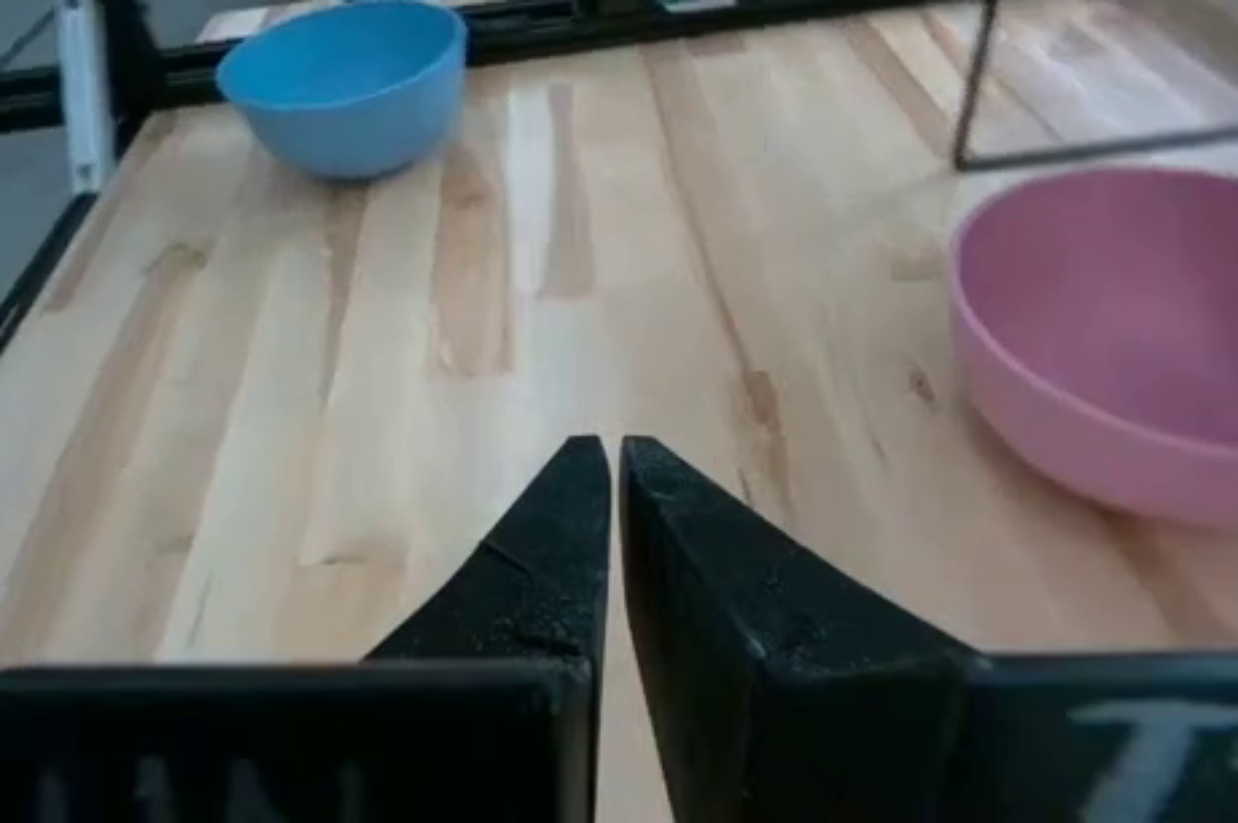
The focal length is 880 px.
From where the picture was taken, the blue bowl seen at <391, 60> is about 58.3 centimetres away.
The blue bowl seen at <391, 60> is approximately 12.8 centimetres in width.
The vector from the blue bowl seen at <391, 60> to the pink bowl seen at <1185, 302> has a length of 46.1 centimetres.
